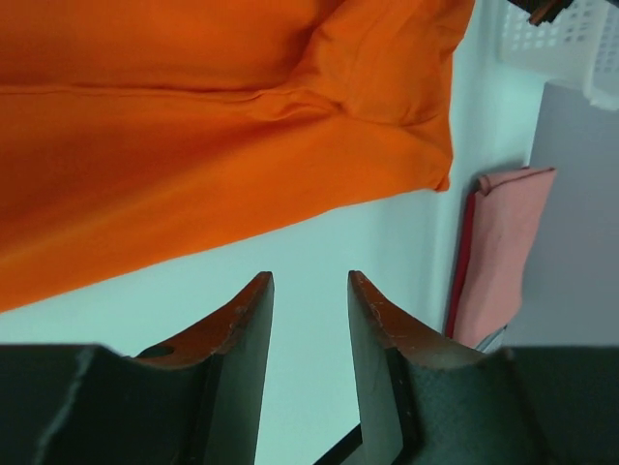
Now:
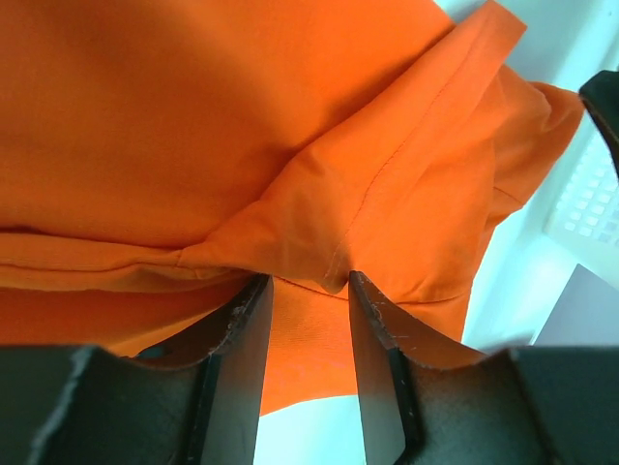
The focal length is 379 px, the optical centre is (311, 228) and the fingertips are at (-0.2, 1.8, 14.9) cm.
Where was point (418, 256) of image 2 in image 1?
[399, 88]
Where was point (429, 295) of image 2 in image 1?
[418, 118]
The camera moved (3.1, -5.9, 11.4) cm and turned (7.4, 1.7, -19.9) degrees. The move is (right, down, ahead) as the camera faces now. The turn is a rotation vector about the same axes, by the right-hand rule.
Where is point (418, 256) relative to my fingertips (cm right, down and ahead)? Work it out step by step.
Match in image 1: (399, 88)
Lens distortion: small
Without the rotation = (399, 88) rotated by (-7.4, -1.7, 19.9) degrees = (417, 176)
Shift in y = 176 − 256 = -80 px
Pixels from centre = 176 − 228 = -52 px
Depth = (focal length × move down − pixels from centre × move ahead) ÷ shift = (379 × (-5.9) − (-52) × 11.4) ÷ (-80) = (-2236.1 − (-592.8)) ÷ (-80) = -1643.3 ÷ (-80) = 20.5 cm
Right of the camera = (x − centre x) × depth ÷ focal length = (418 − 311) × 20.5 ÷ 379 = 5.8 cm
Down from the camera = (y − centre y) × depth ÷ focal length = (256 − 228) × 20.5 ÷ 379 = 1.5 cm
Offset = (right, down, depth) − fingertips = (5.8, 1.5, 20.5) − (-0.2, 1.8, 14.9) = (6.0, -0.3, 5.6) cm
Between the fingers? no
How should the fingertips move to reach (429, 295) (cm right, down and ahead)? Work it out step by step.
Match in image 1: (418, 118)
Lens distortion: small
Without the rotation = (418, 118) rotated by (-7.4, -1.7, 19.9) degrees = (426, 208)
Shift in y = 208 − 295 = -87 px
Pixels from centre = 208 − 228 = -20 px
Depth = (focal length × move down − pixels from centre × move ahead) ÷ shift = (379 × (-5.9) − (-20) × 11.4) ÷ (-87) = (-2236.1 − (-228)) ÷ (-87) = -2008.1 ÷ (-87) = 23.1 cm
Right of the camera ≈ 7.3 cm
Down from the camera ≈ 4.2 cm
Offset = (right, down, depth) − fingertips = (7.3, 4.2, 23.1) − (-0.2, 1.8, 14.9) = (7.5, 2.4, 8.2) cm
Between the fingers? no
